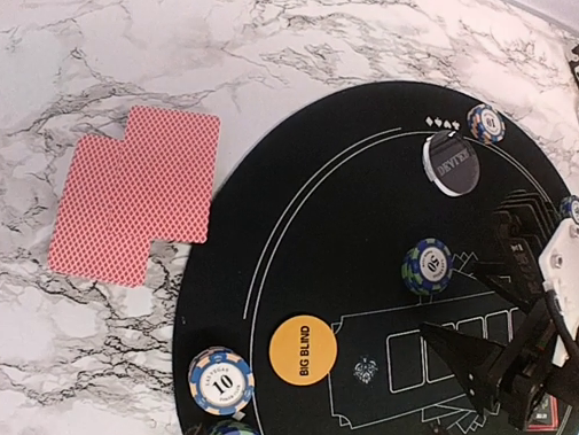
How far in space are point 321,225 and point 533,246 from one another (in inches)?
6.01

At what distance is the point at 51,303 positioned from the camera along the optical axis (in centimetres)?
21.8

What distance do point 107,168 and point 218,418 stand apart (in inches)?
7.02

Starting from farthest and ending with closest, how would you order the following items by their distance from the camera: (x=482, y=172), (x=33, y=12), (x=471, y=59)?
(x=471, y=59), (x=482, y=172), (x=33, y=12)

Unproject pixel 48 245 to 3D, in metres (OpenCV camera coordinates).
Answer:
(-0.161, 0.015, 0.225)

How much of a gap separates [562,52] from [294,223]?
20.60 inches

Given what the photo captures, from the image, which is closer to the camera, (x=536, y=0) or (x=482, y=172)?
(x=482, y=172)

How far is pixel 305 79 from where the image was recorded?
0.996ft

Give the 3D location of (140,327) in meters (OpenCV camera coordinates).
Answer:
(-0.098, 0.070, 0.232)

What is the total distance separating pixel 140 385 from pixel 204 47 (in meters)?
0.252

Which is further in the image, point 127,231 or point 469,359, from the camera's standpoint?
point 127,231

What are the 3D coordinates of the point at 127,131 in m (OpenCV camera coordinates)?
(-0.107, -0.058, 0.238)

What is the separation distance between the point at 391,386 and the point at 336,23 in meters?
0.316

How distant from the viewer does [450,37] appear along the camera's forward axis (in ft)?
1.218

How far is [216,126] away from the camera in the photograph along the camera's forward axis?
0.257 metres

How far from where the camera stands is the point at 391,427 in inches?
10.34

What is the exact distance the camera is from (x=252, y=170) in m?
0.273

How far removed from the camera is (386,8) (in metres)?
0.351

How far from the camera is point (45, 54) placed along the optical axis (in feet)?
0.807

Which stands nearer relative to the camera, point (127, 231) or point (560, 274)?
point (560, 274)

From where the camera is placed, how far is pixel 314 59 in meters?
0.311

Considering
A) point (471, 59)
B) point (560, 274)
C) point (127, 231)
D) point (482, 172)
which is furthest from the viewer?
point (471, 59)

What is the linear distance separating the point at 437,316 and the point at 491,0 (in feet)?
1.398
